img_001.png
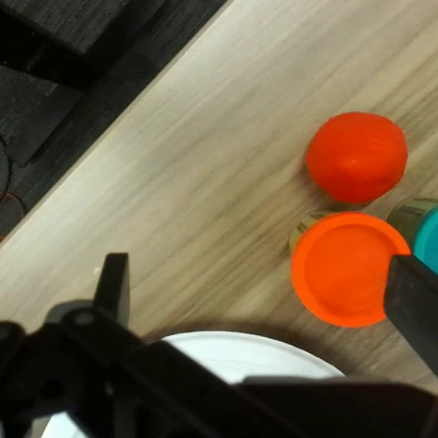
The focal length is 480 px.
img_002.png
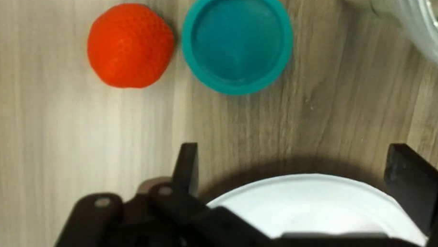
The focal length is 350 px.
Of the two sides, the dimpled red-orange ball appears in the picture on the left.
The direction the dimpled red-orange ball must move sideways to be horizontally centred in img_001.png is left.
